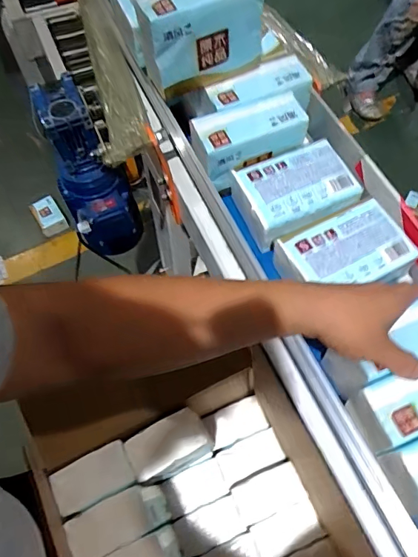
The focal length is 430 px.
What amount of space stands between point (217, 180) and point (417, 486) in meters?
0.35

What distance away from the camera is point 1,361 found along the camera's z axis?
252mm

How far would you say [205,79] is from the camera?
0.48 m

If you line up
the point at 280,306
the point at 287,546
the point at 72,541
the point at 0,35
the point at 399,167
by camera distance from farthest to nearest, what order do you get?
the point at 399,167 > the point at 0,35 > the point at 287,546 > the point at 72,541 > the point at 280,306

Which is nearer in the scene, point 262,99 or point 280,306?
point 280,306

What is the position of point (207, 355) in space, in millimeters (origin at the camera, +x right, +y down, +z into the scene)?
(-1, 59, 328)

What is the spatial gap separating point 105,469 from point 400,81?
1887 mm

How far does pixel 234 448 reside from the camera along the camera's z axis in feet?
1.91

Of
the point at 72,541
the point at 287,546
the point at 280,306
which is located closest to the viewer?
the point at 280,306

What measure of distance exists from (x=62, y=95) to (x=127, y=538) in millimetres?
674

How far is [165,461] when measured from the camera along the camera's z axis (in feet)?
1.56

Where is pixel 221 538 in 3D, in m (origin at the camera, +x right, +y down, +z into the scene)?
(0.016, 0.332, 0.532)

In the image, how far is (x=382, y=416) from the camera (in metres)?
0.32

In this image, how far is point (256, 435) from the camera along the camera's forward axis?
0.59 meters

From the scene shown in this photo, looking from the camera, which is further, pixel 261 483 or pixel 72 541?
pixel 261 483

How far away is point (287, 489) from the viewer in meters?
0.53

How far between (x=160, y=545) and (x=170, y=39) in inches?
19.92

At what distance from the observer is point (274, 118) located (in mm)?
469

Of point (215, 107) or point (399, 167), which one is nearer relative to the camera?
point (215, 107)

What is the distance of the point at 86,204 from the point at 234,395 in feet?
1.54

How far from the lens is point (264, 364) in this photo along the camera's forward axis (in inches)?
19.85

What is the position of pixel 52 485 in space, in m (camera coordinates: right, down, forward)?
(-0.173, 0.229, 0.475)

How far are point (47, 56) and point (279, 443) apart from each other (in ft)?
4.31
